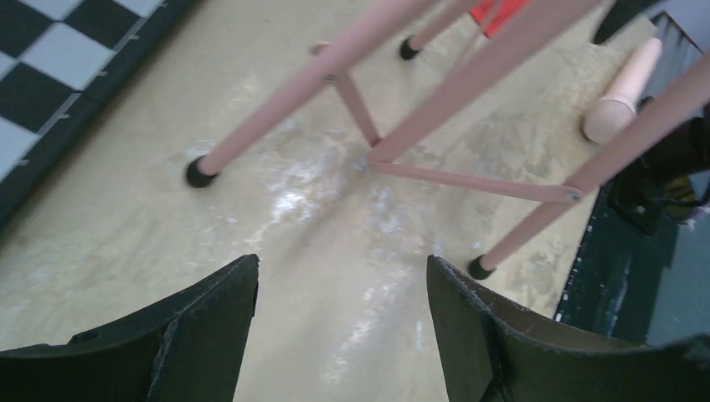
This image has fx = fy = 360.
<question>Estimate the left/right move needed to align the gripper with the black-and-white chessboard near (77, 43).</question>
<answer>left by 178 mm</answer>
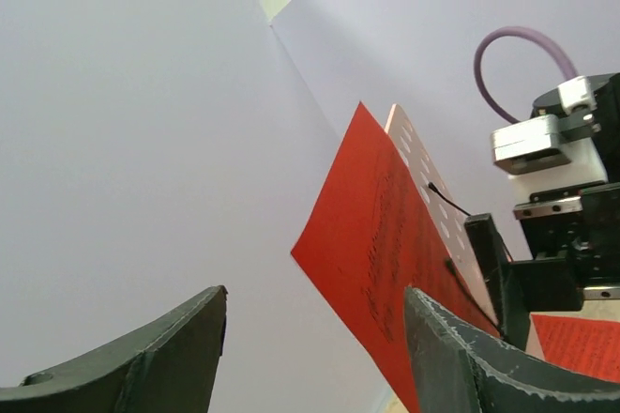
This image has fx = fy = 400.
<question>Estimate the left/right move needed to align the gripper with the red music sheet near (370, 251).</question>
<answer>right by 26 mm</answer>
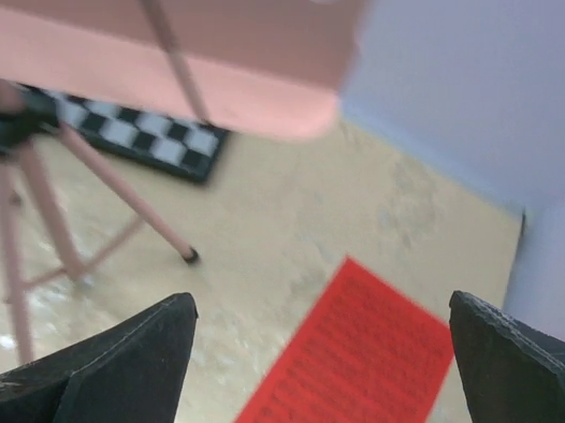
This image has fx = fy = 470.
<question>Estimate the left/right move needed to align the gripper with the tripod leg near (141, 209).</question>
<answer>left by 184 mm</answer>
